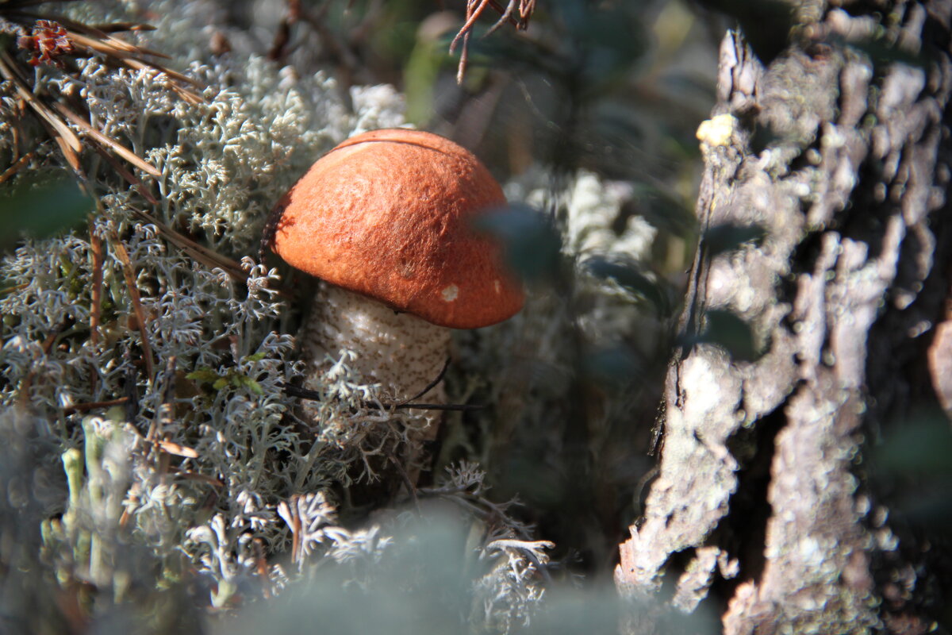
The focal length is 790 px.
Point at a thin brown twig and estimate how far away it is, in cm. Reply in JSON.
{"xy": [194, 248], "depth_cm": 17.2}
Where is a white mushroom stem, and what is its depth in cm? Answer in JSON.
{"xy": [376, 344], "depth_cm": 18.2}
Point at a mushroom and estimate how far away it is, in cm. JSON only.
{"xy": [394, 256], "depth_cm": 16.0}
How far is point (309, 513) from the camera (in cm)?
14.3
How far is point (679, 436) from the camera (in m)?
0.15
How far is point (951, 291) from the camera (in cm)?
15.2
